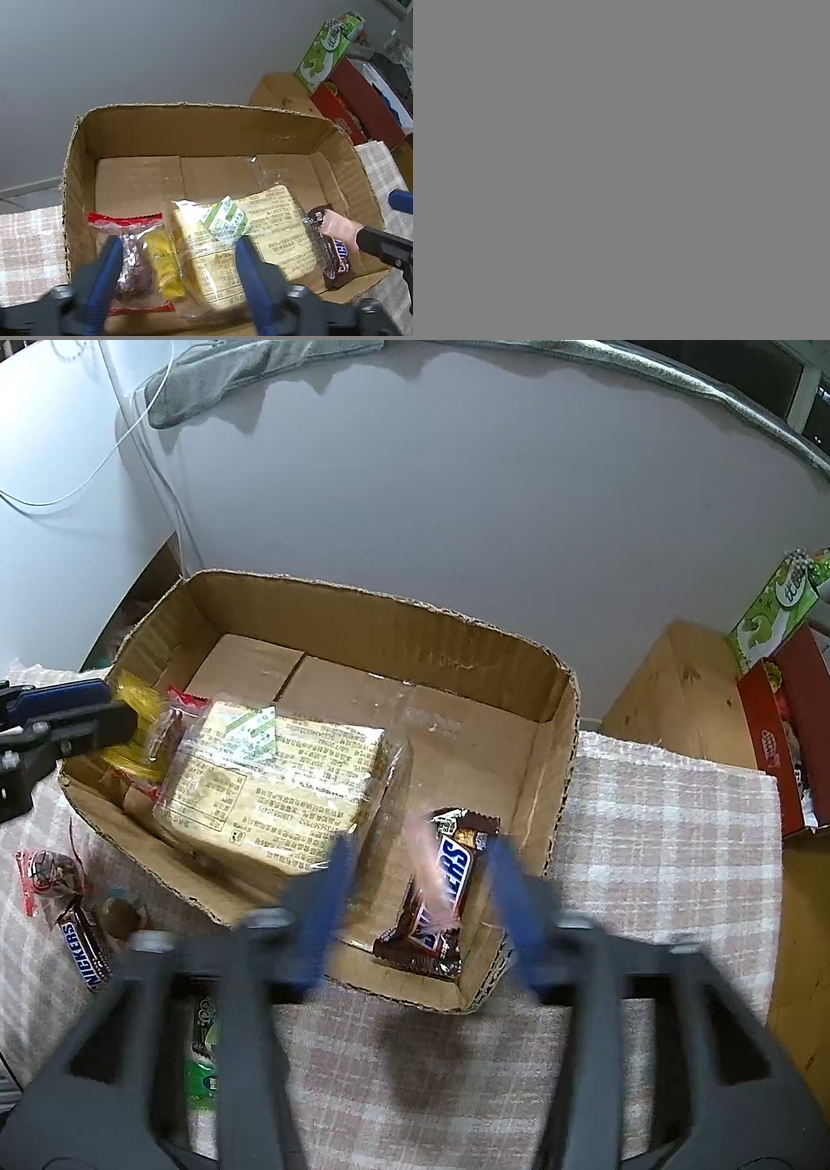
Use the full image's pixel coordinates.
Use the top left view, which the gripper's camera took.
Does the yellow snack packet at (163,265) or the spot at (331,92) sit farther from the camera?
spot at (331,92)

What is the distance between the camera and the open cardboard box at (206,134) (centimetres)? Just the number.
23.4

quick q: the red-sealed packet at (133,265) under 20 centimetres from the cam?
Yes

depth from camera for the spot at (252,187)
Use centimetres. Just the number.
25.5

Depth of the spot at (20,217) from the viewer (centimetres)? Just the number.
18.3

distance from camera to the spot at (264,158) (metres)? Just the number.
0.274

